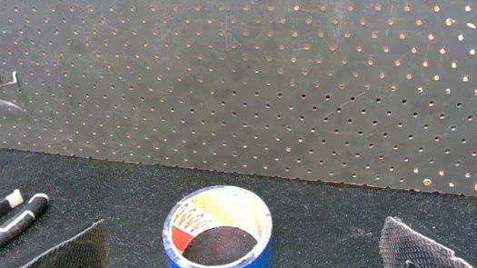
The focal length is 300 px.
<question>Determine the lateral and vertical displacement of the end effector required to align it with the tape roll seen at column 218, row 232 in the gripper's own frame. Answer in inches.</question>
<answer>1.2 in to the left and 6.1 in down.</answer>
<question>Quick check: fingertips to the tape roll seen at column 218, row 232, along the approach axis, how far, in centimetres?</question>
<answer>14.0 cm.</answer>
